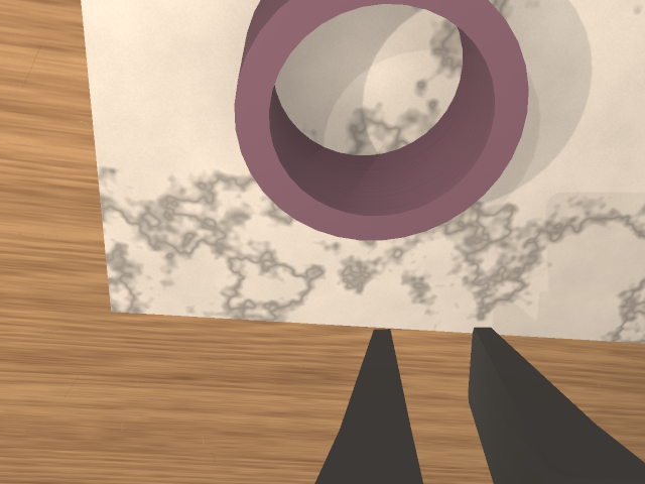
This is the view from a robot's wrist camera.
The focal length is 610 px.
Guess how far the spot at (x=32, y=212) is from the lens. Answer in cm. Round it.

Its depth is about 28 cm.

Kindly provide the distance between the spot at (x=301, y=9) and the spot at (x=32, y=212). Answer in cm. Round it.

Somewhere around 16 cm.

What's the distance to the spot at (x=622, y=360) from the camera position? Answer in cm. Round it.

The camera is 35 cm from the spot at (x=622, y=360).

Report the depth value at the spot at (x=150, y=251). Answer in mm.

The spot at (x=150, y=251) sits about 291 mm away.

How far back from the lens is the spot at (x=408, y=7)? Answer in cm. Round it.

23 cm from the camera.

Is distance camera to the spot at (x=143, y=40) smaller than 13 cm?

no

